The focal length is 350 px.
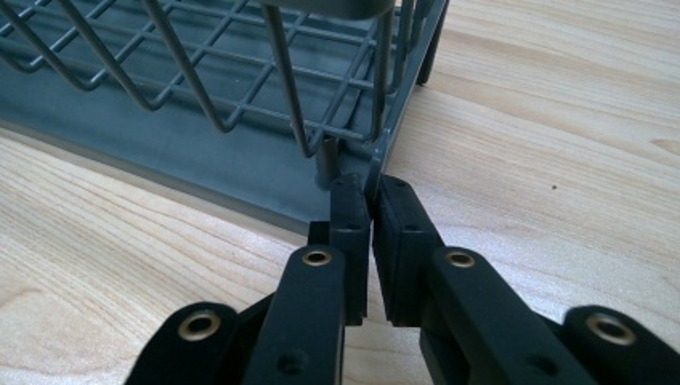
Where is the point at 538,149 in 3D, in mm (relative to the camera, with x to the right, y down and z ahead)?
(85, -18, 149)

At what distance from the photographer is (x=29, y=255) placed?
13.6cm

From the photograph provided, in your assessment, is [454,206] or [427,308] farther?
[454,206]

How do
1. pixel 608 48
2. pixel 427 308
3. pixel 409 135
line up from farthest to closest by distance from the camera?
pixel 608 48
pixel 409 135
pixel 427 308

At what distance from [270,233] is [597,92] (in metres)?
0.16

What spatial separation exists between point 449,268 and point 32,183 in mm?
178

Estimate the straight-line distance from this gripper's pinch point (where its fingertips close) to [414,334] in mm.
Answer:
44

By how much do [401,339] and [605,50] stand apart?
0.580 ft

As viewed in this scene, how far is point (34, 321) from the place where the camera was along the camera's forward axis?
124mm

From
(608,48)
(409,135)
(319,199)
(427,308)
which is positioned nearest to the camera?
(427,308)

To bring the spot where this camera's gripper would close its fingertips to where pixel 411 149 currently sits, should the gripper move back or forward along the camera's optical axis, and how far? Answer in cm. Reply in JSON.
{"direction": "forward", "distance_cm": 3.9}

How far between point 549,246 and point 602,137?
0.06 m

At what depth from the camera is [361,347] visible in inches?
4.51

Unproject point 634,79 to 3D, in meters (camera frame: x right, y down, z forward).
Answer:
(0.141, -0.054, 0.166)

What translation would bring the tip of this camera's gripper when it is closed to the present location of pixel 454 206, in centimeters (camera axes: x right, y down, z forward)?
(3.7, -0.1, 2.5)

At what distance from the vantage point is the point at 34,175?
0.15 meters

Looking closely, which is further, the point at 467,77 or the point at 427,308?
the point at 467,77

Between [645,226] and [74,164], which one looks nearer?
[645,226]

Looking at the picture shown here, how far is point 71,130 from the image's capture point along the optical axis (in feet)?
0.52

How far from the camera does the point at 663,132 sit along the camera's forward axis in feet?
0.49

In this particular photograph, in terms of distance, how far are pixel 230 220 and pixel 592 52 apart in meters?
0.19

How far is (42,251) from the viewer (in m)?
0.14

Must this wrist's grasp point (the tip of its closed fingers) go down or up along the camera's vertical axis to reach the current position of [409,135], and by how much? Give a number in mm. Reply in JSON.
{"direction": "up", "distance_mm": 32}

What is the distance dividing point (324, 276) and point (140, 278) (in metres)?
0.10

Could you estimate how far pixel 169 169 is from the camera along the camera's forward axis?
0.468 ft

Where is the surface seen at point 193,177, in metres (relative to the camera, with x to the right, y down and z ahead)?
(-0.058, -0.006, 0.139)

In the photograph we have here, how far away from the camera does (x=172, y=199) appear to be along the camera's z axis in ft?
0.47
